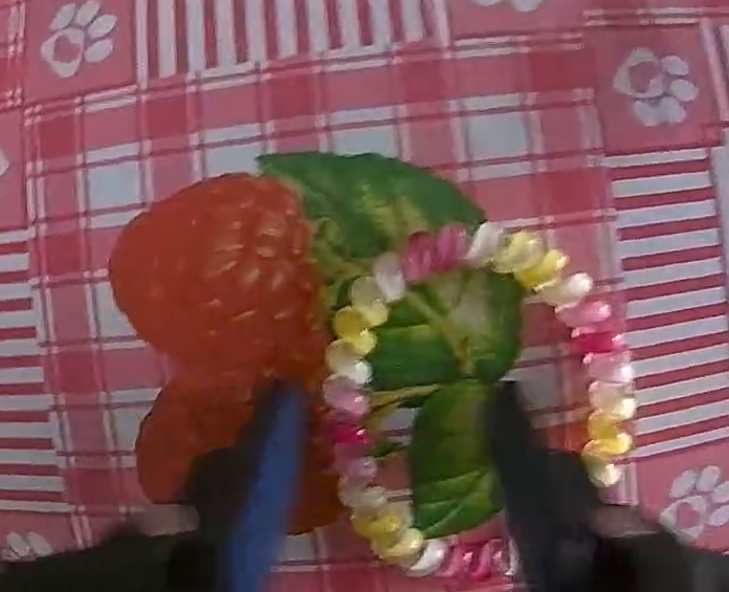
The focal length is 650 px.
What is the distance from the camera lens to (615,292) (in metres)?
0.127

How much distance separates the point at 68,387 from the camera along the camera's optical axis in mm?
132

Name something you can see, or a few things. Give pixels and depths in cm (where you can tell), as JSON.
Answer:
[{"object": "spiral bracelet", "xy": [481, 386]}, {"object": "bench", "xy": [283, 19], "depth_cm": 12.8}]

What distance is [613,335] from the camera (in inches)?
4.72

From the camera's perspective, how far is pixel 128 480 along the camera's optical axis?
132 mm

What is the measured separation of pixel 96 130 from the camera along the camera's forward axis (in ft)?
0.426

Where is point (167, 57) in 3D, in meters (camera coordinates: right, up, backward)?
(-0.043, 0.051, -0.129)

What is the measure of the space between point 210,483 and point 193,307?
0.156 feet

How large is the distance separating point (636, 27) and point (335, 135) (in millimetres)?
71

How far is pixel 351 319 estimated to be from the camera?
0.402 ft

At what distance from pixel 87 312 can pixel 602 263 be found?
11.0cm

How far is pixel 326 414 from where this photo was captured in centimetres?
12.4

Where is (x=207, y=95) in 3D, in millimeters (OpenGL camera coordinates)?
(-33, 42, -129)

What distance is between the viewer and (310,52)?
12.8 centimetres

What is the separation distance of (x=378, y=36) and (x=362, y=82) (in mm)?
11
